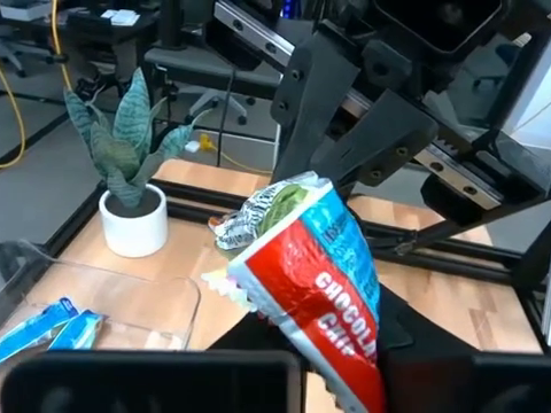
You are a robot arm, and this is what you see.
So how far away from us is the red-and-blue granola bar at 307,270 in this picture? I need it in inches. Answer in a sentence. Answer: The red-and-blue granola bar at 307,270 sits 2.7 inches from the camera.
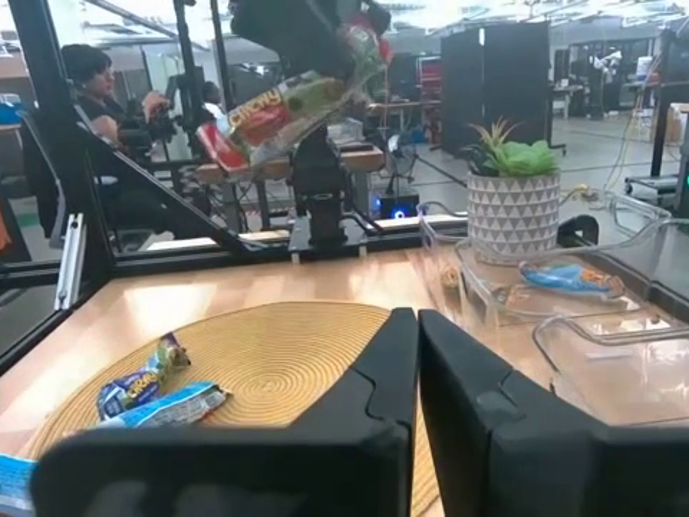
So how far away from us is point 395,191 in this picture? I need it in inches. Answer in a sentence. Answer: Point 395,191 sits 117.9 inches from the camera.
